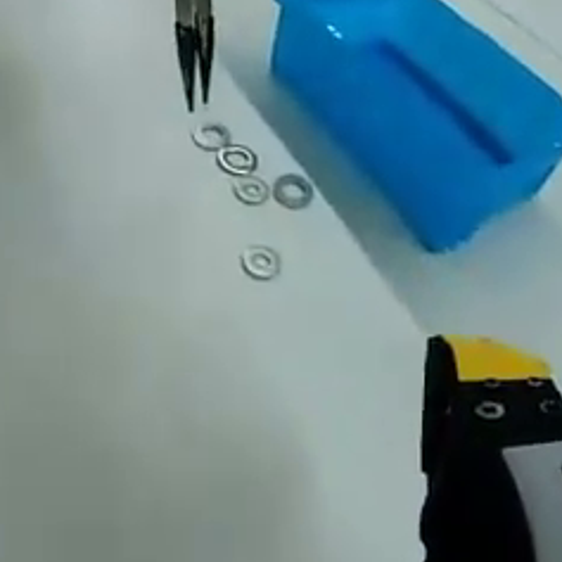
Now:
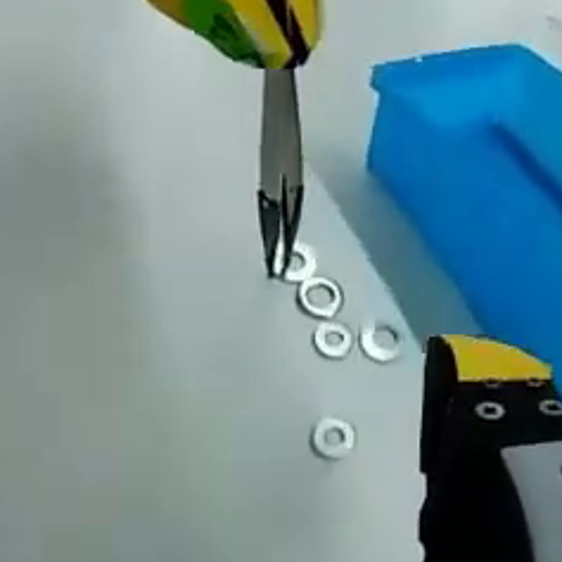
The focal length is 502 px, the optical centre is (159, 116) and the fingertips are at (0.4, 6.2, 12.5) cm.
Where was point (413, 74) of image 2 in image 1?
out of view
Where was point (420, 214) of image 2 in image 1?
[319, 106]
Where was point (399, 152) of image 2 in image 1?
[299, 56]
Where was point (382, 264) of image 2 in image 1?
[290, 142]
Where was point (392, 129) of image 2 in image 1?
[292, 36]
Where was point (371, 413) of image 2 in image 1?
[289, 245]
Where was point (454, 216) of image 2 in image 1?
[346, 99]
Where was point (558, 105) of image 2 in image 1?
[439, 26]
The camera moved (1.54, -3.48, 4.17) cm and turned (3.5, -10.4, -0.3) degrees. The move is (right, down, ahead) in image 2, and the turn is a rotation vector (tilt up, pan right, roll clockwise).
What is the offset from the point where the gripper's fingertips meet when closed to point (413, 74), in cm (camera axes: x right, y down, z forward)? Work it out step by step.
Same point in image 1: out of view, so can't triangulate
Estimated depth ≈ 22.0 cm
Right of the camera ≈ 12.3 cm
Down from the camera ≈ -2.0 cm
Offset = (right, down, depth) - fingertips = (12.3, -2.0, 22.0) - (0.4, 6.2, 12.5) = (11.9, -8.2, 9.5) cm
Between the fingers? no
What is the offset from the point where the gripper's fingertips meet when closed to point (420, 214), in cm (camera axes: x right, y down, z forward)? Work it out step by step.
Same point in image 1: (319, 106)
Lens distortion: too large to triangulate
Estimated depth ≈ 19.7 cm
Right of the camera ≈ 11.5 cm
Down from the camera ≈ 4.3 cm
Offset = (right, down, depth) - fingertips = (11.5, 4.3, 19.7) - (0.4, 6.2, 12.5) = (11.1, -1.9, 7.2) cm
Between the fingers? no
